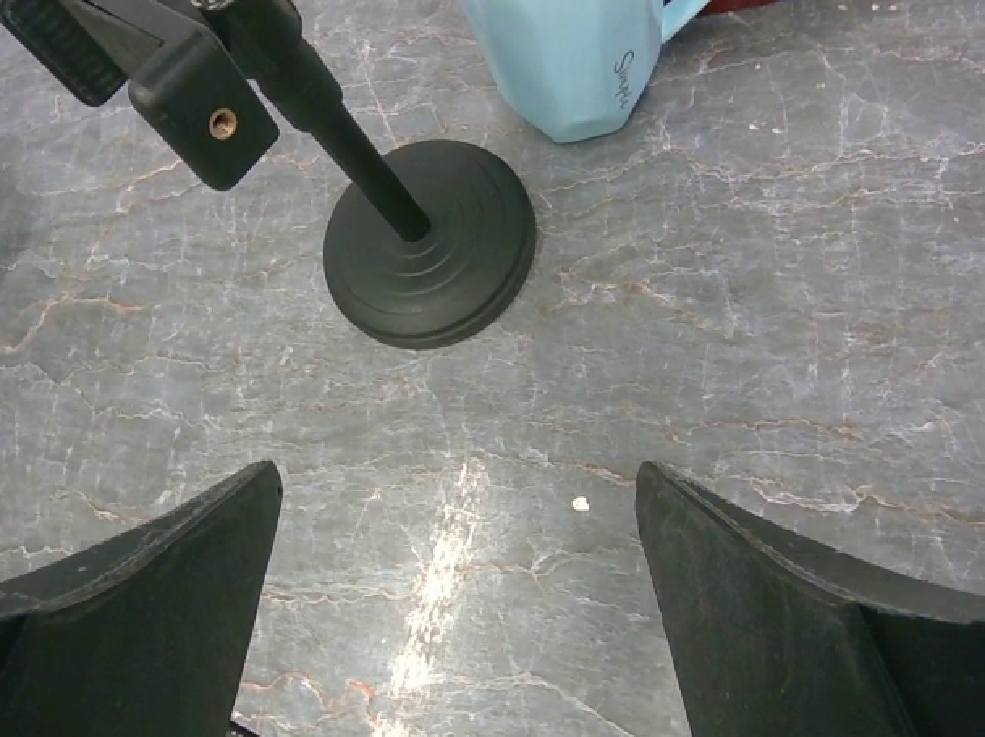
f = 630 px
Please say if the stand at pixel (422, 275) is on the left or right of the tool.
left

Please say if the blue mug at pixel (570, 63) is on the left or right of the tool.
right

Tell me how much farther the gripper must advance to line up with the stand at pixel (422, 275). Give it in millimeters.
161

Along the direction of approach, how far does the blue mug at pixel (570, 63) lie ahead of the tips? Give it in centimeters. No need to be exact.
18

